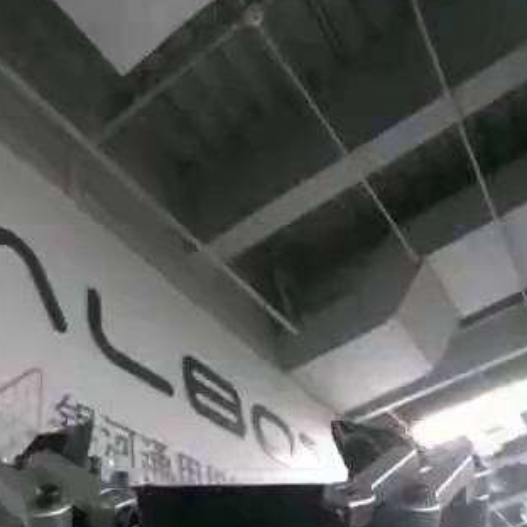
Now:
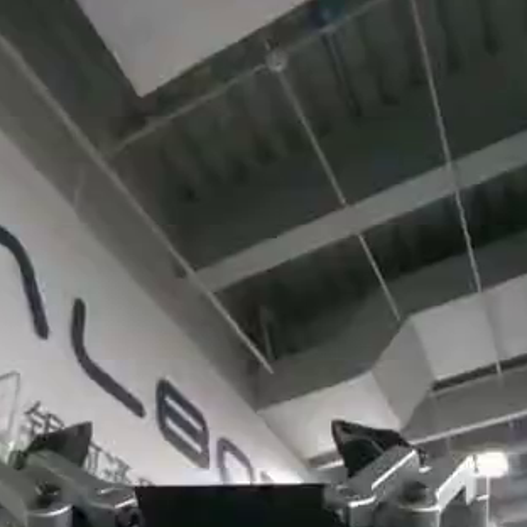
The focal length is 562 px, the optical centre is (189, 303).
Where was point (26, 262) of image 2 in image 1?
[33, 260]
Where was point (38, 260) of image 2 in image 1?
[44, 257]
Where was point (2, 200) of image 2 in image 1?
[1, 201]
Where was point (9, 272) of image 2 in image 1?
[18, 273]
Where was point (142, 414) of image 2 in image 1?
[171, 392]
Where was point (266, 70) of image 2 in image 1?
[244, 27]
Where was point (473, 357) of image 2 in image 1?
[497, 287]
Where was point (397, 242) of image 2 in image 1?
[404, 182]
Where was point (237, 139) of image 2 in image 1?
[225, 103]
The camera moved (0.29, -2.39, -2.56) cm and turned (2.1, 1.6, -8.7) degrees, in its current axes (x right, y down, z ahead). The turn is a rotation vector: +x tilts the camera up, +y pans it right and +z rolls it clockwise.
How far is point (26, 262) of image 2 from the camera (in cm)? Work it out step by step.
Match in image 1: (33, 260)
Lens distortion: small
Without the rotation = (33, 260) rotated by (-2.1, -1.6, 8.7) degrees = (23, 256)
Parallax in y = 256 - 262 = -6 px, too small to triangulate
Depth by eye ≈ 218.0 cm
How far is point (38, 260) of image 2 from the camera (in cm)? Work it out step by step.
Match in image 1: (44, 257)
Lens distortion: small
Without the rotation = (44, 257) rotated by (-2.1, -1.6, 8.7) degrees = (35, 255)
Parallax in y = 255 - 260 = -5 px, too small to triangulate
Depth by eye ≈ 224.6 cm
